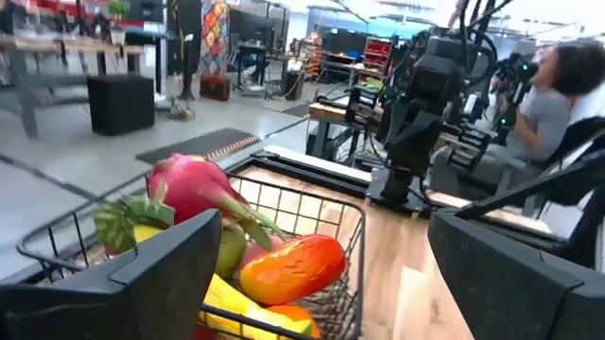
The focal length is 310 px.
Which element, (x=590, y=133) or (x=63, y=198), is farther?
(x=63, y=198)

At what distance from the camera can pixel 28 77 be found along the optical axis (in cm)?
268.2

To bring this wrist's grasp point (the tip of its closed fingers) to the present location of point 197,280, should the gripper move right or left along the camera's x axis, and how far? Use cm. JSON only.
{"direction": "left", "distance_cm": 4.0}

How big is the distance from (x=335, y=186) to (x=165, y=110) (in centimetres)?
380.7

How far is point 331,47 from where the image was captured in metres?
5.16

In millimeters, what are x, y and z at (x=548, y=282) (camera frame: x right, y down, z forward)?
(49, 22, 61)

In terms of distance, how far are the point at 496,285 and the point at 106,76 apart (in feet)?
11.63

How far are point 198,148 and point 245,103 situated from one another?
220.1 cm

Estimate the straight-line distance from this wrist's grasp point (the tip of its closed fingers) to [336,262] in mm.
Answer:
236

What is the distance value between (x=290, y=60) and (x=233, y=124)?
2022 mm

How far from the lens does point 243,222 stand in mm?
374

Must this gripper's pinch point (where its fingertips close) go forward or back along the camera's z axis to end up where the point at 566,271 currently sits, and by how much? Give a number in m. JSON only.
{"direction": "back", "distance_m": 0.045}

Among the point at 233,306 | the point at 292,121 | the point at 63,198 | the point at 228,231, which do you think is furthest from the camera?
the point at 292,121

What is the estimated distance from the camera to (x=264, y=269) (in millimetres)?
308

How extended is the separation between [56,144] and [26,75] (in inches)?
25.02

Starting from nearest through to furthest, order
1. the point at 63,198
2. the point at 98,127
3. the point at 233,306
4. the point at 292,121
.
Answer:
the point at 233,306 → the point at 63,198 → the point at 98,127 → the point at 292,121

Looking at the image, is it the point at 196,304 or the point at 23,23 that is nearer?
the point at 196,304

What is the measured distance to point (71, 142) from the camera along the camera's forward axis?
2781 mm

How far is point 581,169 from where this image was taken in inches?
21.61

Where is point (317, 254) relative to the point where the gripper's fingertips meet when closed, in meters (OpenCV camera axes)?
(0.003, 0.068, 0.215)

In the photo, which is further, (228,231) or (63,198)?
(63,198)

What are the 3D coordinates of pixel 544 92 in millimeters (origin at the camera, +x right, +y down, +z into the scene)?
(1226, -412, 1550)

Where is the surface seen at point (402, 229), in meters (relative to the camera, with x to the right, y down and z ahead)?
(0.195, 0.115, 0.611)

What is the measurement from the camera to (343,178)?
77.7 centimetres

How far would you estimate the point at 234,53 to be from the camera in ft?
17.05

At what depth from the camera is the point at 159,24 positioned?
3.74m

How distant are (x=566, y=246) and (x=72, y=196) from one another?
2.50 meters
